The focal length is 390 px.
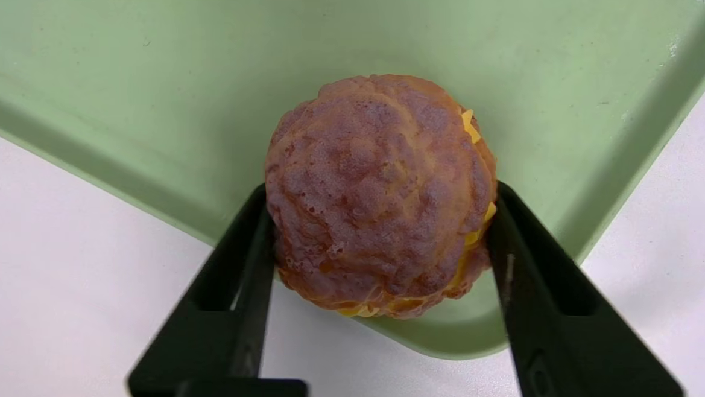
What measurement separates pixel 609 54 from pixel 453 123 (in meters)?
0.08

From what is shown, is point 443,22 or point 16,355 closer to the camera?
point 443,22

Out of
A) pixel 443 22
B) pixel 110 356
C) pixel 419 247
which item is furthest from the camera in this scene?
pixel 110 356

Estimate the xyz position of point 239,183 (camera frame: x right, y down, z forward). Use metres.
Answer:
(-0.042, -0.006, 0.146)

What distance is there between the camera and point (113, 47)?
14.0 cm

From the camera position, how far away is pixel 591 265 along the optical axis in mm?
149

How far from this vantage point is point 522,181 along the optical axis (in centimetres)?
14.2

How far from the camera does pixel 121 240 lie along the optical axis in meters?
0.16

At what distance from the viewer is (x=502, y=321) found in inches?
5.90

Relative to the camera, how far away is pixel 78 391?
0.17 metres

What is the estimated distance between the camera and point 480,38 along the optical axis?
13.4 centimetres

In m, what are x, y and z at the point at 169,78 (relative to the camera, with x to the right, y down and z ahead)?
(-0.067, -0.044, 0.141)

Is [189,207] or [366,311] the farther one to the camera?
[189,207]

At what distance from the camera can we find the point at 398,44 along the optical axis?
0.444 feet

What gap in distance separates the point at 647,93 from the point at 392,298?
0.11m

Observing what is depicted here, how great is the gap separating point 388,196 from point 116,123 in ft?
0.38

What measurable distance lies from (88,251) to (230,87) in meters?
0.09

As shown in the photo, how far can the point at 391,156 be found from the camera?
87 millimetres

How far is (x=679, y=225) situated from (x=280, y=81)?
154 millimetres

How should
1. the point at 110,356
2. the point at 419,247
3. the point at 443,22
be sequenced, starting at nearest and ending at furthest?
the point at 419,247
the point at 443,22
the point at 110,356

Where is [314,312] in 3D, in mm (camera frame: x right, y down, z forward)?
(-15, 46, 157)

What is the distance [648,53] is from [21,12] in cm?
21.9

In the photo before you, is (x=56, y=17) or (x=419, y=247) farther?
(x=56, y=17)
